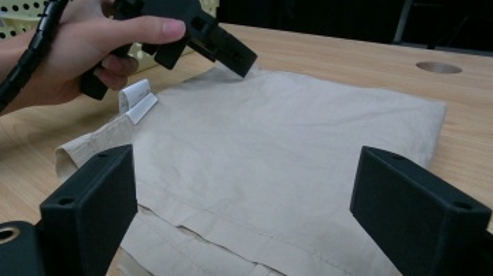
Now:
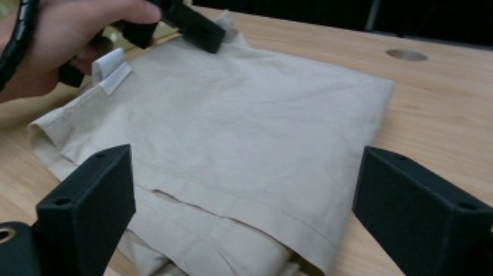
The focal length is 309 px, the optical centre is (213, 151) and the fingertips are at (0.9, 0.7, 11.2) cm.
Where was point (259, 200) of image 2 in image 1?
[294, 242]
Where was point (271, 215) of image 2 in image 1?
[307, 262]
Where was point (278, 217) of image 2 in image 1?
[315, 264]
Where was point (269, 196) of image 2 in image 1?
[305, 238]
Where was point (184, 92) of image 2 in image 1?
[213, 117]
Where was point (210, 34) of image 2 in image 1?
[241, 58]
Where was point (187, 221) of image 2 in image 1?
[216, 267]
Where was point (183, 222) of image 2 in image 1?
[211, 269]
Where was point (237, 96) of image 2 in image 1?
[268, 121]
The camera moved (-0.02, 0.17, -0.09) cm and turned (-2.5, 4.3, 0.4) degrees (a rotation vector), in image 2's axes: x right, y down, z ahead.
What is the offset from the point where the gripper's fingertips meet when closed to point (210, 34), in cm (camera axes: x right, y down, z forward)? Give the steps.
In image 1: (241, 58)
Lens distortion: small
Without the rotation = (241, 58) rotated by (2.5, -4.3, -0.4) degrees = (217, 43)
Parallax in y = 43 − 34 = 9 px, too small to triangulate
Depth ≈ 27.8 cm
Right of the camera = (x − centre x) × depth ÷ focal length = (210 − 213) × 27.8 ÷ 309 = -0.3 cm
Down from the camera = (y − centre y) × depth ÷ focal length = (34 − 151) × 27.8 ÷ 309 = -10.5 cm
Offset = (right, down, depth) − fingertips = (-0.3, -10.5, 27.8) − (0.9, 0.7, 11.2) = (-1.2, -11.2, 16.6) cm
If I closed now, would that point be between the fingertips? no
